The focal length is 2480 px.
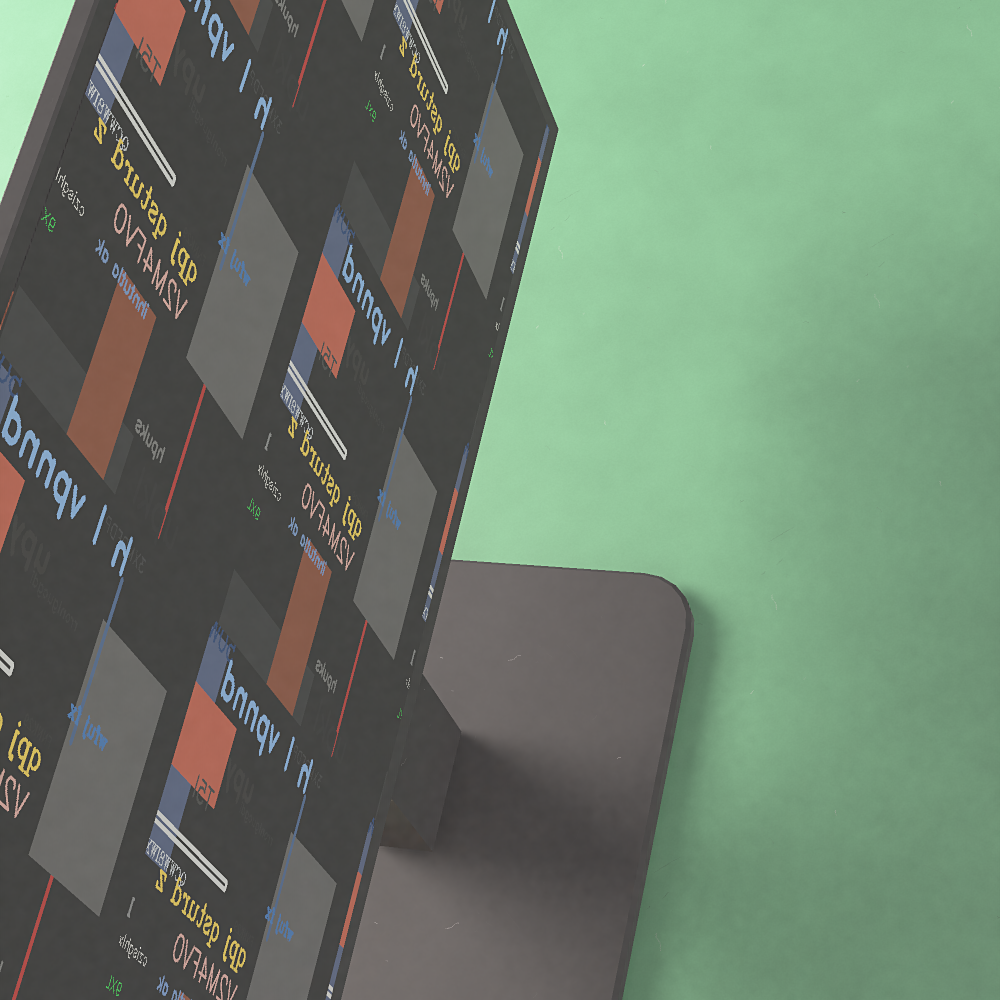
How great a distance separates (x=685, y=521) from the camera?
1090 millimetres

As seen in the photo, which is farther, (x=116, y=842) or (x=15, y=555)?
(x=116, y=842)

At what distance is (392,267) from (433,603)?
0.470 ft

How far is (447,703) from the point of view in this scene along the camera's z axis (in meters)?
1.065

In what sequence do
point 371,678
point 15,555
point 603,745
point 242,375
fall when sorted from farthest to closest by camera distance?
1. point 603,745
2. point 371,678
3. point 242,375
4. point 15,555

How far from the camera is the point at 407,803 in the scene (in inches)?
39.43

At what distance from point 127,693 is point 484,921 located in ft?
0.998

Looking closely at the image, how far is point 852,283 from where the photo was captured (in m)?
1.129

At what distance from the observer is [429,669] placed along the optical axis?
3.529 ft

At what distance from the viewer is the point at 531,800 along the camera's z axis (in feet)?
3.384

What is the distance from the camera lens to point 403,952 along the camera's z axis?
1.013m

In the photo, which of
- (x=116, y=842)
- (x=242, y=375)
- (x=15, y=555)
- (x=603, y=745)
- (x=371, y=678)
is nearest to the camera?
(x=15, y=555)

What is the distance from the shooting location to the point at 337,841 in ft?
2.983

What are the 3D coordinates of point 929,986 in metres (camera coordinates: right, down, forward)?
(0.166, 0.188, 0.958)

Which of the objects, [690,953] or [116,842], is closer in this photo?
[116,842]

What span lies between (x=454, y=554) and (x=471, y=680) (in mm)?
71

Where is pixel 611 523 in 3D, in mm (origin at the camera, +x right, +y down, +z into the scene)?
(49, 10, 1100)

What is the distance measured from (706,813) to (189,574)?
1.038 ft

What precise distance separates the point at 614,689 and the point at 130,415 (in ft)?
1.185

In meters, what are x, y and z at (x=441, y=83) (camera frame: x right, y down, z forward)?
(-0.023, -0.162, 0.964)

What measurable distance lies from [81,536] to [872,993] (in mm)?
405

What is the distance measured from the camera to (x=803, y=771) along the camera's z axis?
1016 mm
